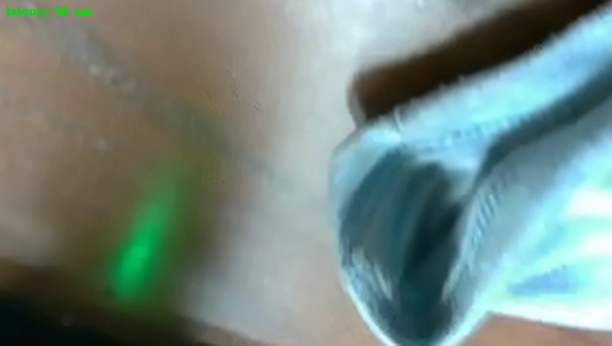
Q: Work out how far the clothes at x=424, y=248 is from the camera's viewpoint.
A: 12.7 cm
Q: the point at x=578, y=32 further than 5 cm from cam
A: yes
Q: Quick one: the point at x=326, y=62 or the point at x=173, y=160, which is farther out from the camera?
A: the point at x=173, y=160
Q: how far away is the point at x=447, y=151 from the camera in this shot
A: 11.9 cm
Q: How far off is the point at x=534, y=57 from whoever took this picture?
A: 10.0 cm
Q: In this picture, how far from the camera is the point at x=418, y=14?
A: 10.1 cm
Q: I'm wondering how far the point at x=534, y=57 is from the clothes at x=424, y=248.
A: 4.2 cm
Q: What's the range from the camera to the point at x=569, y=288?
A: 13.5 cm
